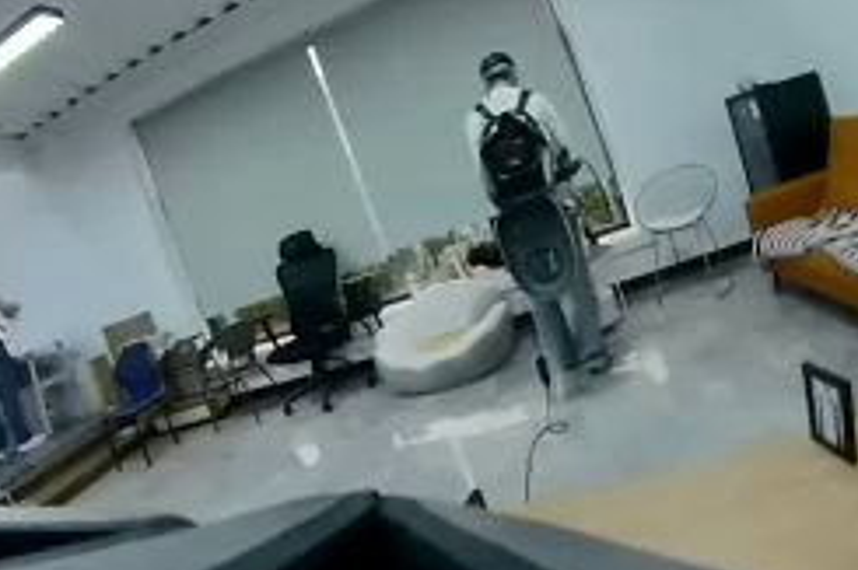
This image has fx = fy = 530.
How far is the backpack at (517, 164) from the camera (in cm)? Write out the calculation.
Physical size ≈ 39.9 cm
Edges: (502, 112), (526, 196)
Size in the image = √((526 − 502)² + (196 − 112)²) = 87 px
Depth = focal length × physical size ÷ size in the image = 530 × 39.9 ÷ 87 = 243.1 cm
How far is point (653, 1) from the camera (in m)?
3.035
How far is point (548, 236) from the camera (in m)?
2.362
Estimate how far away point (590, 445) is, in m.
1.853
